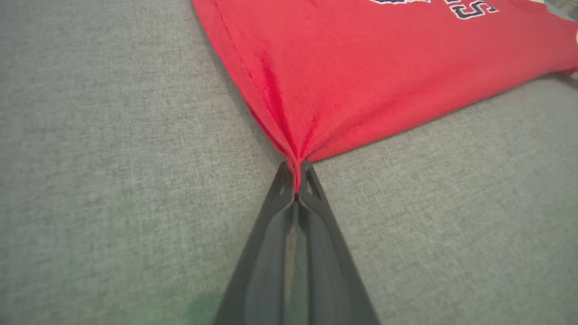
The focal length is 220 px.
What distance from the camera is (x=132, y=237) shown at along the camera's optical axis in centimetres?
7.7

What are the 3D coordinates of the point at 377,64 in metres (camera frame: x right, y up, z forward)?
(0.056, 0.057, 0.136)

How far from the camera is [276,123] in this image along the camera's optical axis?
10.4cm

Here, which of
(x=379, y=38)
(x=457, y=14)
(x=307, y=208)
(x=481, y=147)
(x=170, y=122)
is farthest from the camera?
(x=457, y=14)

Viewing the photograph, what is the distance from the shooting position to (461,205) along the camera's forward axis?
106mm

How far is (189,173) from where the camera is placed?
0.090 m

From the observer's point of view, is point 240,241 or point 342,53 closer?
point 240,241

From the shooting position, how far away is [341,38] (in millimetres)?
141

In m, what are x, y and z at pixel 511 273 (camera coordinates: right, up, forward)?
(0.105, -0.056, 0.097)

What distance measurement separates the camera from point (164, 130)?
9.7cm

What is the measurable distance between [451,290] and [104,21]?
0.748ft

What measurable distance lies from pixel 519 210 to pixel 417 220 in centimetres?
6.6

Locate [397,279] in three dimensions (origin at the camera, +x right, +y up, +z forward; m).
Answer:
(0.044, -0.050, 0.087)

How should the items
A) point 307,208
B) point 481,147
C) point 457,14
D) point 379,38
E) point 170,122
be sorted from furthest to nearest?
point 457,14
point 379,38
point 481,147
point 170,122
point 307,208

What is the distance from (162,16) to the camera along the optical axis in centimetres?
13.4

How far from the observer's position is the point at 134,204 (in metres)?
0.082

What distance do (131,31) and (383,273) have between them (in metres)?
0.180

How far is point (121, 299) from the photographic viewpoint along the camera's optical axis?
0.227 feet

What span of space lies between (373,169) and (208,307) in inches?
3.44

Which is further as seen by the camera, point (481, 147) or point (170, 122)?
point (481, 147)

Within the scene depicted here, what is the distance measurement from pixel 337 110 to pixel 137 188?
9.8cm

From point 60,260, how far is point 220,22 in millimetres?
135

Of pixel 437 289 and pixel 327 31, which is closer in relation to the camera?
pixel 437 289
